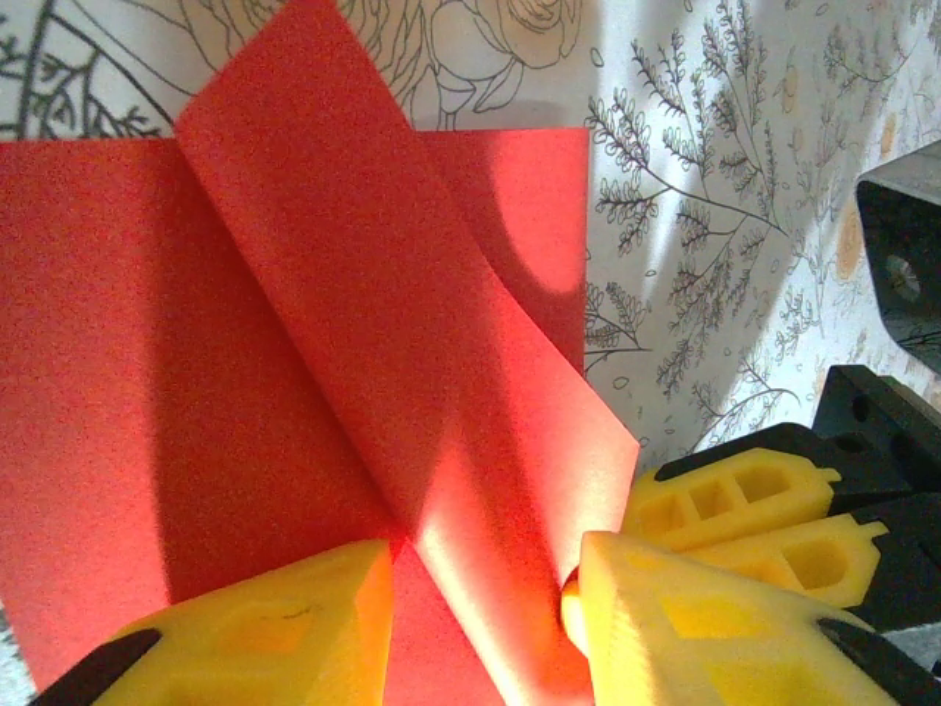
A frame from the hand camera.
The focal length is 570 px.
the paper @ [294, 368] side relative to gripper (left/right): left
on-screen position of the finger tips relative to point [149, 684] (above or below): above
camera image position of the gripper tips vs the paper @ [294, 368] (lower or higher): lower
